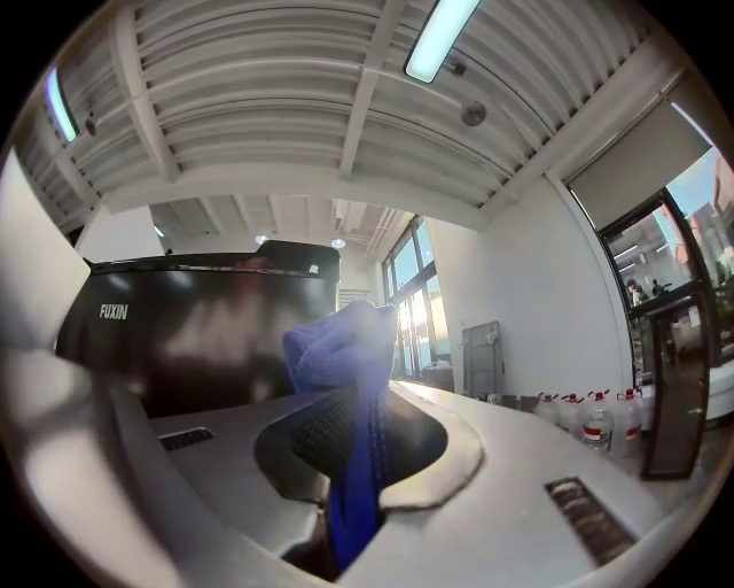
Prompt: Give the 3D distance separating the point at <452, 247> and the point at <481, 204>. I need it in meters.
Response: Approx. 0.904 meters.

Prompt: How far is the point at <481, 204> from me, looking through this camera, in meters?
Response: Approx. 2.105 meters.

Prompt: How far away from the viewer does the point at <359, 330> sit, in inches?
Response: Approx. 4.1 inches.

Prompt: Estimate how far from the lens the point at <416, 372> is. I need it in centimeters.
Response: Approx. 442.8 centimeters.

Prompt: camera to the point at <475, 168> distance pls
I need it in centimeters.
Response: Approx. 154.8 centimeters.

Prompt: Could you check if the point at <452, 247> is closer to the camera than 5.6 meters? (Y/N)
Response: Y.

